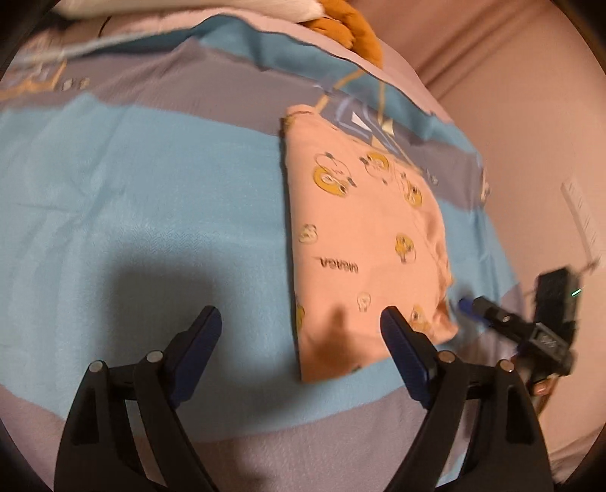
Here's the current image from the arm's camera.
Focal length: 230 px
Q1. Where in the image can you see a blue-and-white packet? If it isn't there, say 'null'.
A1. null

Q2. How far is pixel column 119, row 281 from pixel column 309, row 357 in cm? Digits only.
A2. 12.2

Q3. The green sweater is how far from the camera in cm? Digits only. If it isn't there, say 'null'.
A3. null

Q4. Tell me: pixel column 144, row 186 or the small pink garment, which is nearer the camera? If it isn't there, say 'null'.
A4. pixel column 144, row 186

